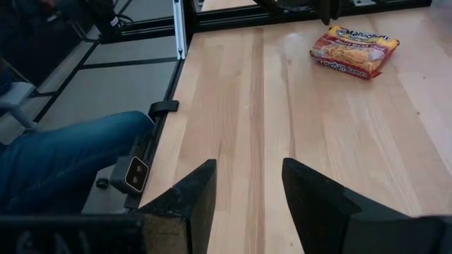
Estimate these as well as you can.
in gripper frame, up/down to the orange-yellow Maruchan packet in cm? 4.2 cm up
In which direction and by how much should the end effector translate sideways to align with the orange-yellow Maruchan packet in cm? 20.9 cm right
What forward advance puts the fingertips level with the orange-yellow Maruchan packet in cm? 32.1 cm
